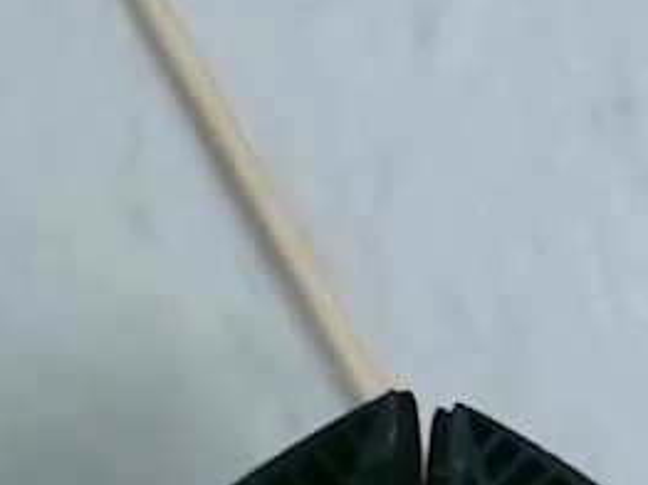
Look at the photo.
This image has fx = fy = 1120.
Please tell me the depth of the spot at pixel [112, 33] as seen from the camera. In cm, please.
22.2 cm
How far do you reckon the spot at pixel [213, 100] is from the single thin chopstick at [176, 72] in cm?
1.0 cm
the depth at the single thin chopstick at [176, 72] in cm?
21.9 cm
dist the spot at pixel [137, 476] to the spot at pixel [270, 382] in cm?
2.8 cm
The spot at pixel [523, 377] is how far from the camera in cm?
19.7 cm
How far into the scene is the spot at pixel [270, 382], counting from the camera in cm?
20.2 cm
